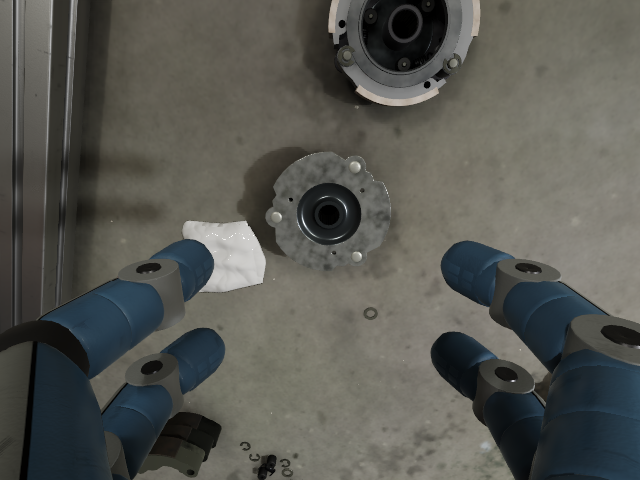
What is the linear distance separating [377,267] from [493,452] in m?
0.271

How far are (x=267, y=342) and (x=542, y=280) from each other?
0.311 m

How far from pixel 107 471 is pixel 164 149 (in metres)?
0.297

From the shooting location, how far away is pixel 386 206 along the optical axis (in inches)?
11.24

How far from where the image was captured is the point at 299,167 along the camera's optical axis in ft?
0.909

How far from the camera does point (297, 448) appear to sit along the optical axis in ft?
1.365

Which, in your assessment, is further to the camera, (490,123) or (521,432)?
(490,123)

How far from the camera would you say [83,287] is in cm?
35.3

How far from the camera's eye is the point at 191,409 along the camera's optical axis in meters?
0.401

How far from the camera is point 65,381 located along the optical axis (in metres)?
0.060

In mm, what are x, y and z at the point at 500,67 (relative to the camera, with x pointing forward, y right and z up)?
(278, 140, 134)

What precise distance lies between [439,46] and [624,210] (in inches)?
8.71

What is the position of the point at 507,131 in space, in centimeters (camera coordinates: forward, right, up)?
(29.3, 15.4, 8.9)

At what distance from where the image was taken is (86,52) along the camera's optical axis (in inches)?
11.05

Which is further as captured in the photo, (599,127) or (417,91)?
(599,127)

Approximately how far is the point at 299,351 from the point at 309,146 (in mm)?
207

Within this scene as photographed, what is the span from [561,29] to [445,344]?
0.275 m

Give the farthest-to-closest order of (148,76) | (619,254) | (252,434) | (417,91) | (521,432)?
1. (252,434)
2. (619,254)
3. (148,76)
4. (417,91)
5. (521,432)

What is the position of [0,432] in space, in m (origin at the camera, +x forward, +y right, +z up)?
(0.048, -0.043, -0.026)

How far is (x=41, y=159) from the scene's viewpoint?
0.272 metres

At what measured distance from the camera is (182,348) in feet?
0.415

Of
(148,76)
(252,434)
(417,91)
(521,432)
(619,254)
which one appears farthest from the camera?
(252,434)
